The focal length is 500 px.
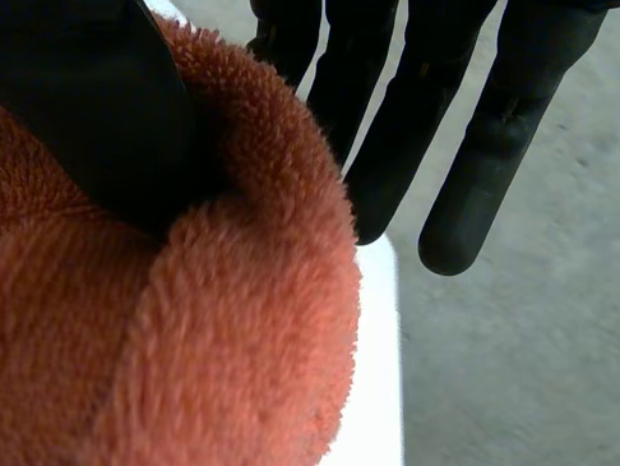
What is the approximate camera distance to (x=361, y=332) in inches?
17.87

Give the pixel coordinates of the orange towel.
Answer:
(144,390)

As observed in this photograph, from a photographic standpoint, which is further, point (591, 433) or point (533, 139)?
point (591, 433)

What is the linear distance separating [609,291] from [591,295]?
0.022 meters

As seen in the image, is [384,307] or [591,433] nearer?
[384,307]

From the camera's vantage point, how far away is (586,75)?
577 mm

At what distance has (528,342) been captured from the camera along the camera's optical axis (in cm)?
74.5

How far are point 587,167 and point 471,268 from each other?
19.0 cm

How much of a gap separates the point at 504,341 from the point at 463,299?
97 millimetres

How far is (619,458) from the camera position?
2.687 ft

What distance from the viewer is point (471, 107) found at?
609 mm

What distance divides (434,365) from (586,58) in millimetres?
472

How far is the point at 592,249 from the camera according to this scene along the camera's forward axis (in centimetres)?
66.6

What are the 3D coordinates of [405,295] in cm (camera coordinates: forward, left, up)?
(74.3, -14.0, -9.3)

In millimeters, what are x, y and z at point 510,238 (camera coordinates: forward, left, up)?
(677, -267, -7)

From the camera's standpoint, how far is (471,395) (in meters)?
0.806

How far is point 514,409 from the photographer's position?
2.643 feet
